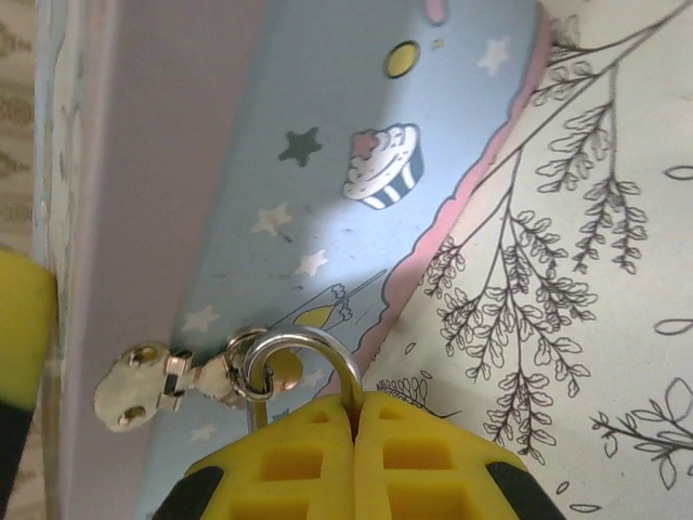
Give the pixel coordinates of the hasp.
(146, 385)

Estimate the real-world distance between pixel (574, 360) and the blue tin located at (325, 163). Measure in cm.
approximately 5.8 centimeters

